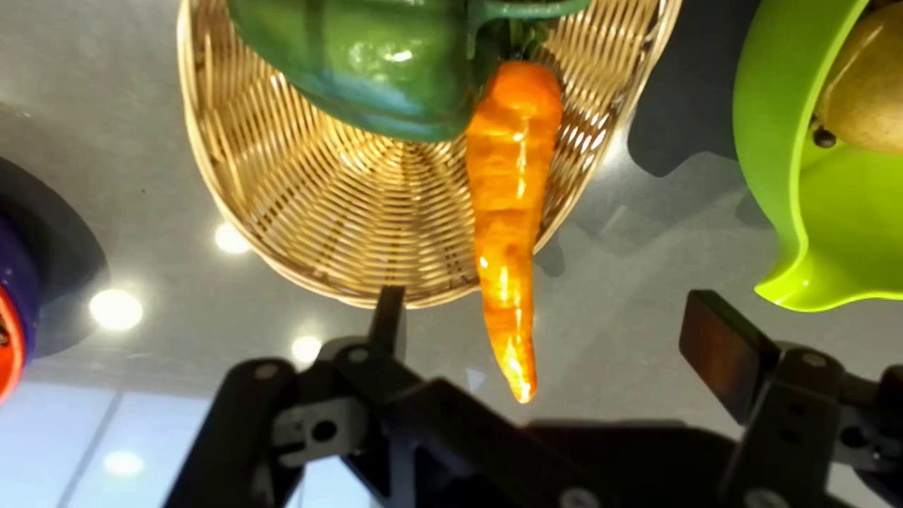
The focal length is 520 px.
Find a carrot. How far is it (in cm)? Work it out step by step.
Pixel: (509, 218)
Edges: (492, 350), (520, 62)
Size in pixels = √((520 − 492)² + (350 − 62)²) = 289 px
Real size ≈ 12.1 cm
Depth = focal length × real size / size in pixels = 520 × 12.1 / 289 = 21.8 cm
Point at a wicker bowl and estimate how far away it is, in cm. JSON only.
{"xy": [338, 204], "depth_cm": 25.1}
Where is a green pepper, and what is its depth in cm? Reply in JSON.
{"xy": [367, 70], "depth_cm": 15.4}
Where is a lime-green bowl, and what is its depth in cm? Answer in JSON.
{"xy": [765, 141], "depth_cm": 19.9}
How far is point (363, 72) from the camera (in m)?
0.155
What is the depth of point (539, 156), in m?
0.208
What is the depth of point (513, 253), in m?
0.214
